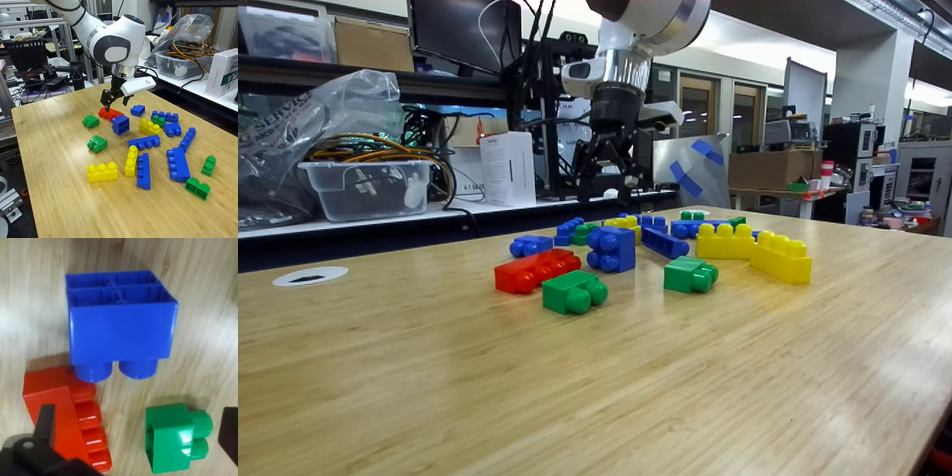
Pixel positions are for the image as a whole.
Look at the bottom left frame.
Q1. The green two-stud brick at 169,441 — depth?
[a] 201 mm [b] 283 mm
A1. [b]

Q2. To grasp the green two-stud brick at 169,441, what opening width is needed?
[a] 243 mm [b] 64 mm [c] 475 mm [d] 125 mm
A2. [b]

